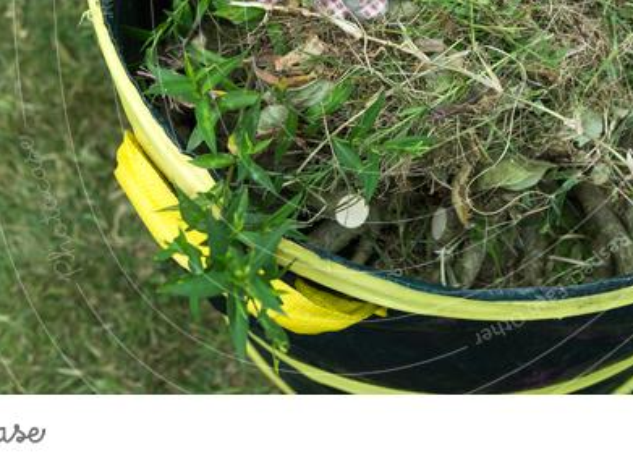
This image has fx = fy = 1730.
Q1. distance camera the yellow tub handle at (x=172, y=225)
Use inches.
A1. 36.4 inches.

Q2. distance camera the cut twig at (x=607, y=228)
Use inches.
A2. 41.0 inches.

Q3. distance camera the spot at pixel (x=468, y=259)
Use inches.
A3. 39.9 inches.

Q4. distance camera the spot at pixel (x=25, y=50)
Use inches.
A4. 52.6 inches.

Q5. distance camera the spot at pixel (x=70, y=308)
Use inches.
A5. 50.6 inches.

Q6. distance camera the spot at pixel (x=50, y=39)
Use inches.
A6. 52.7 inches.

